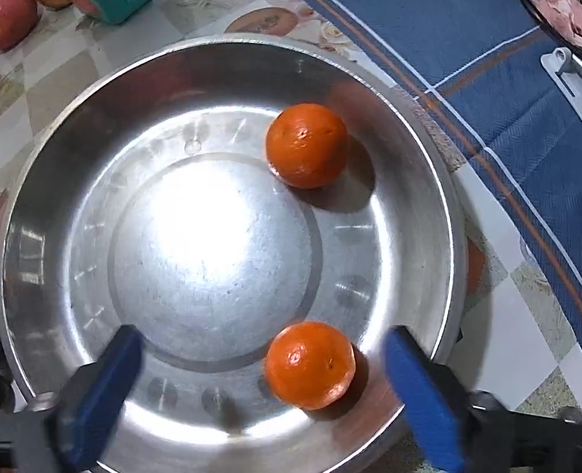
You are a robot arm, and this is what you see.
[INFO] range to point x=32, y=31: 0.246 m.
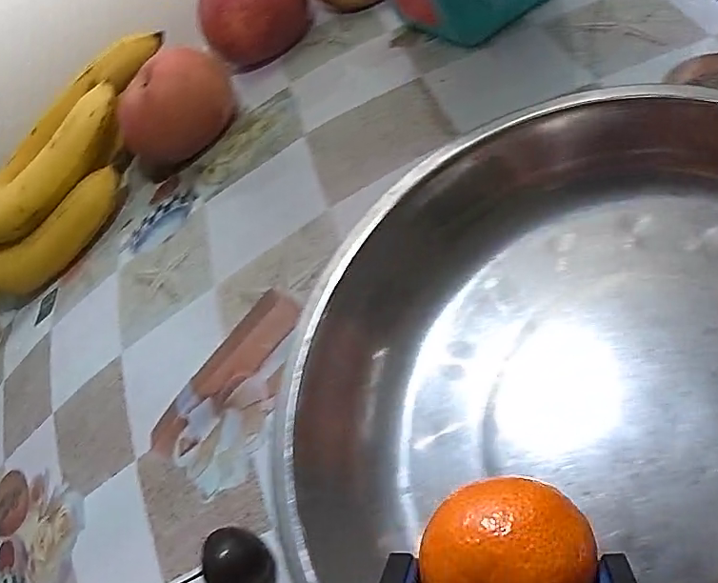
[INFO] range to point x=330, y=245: 0.256 m.
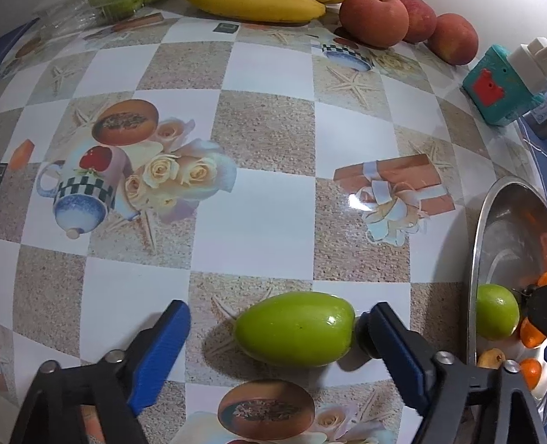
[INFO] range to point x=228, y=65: 0.172 m.
